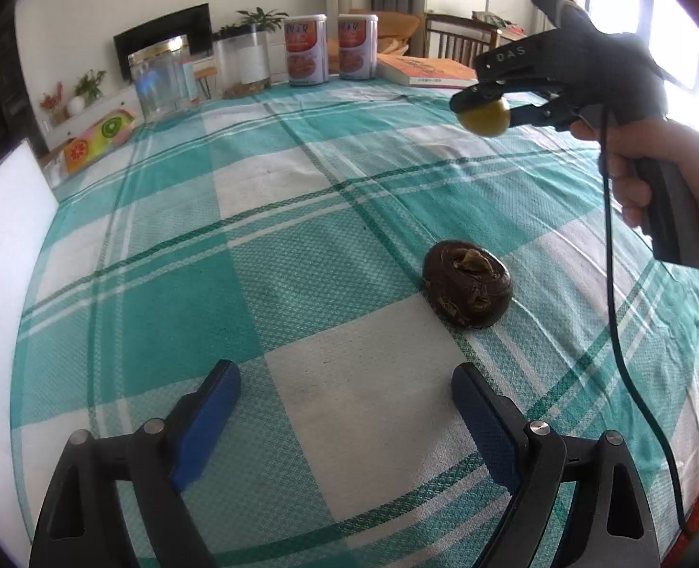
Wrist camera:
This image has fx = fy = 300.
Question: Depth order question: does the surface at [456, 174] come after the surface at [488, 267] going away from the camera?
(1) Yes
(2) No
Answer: 1

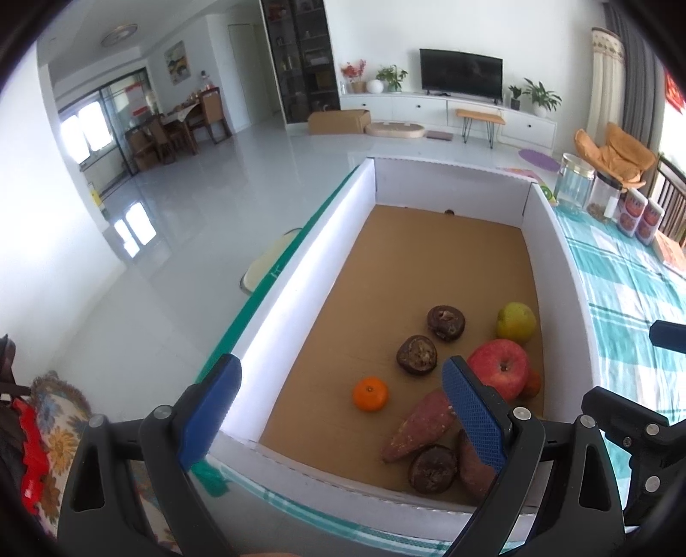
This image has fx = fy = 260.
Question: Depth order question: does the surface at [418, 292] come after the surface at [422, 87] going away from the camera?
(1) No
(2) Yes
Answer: 1

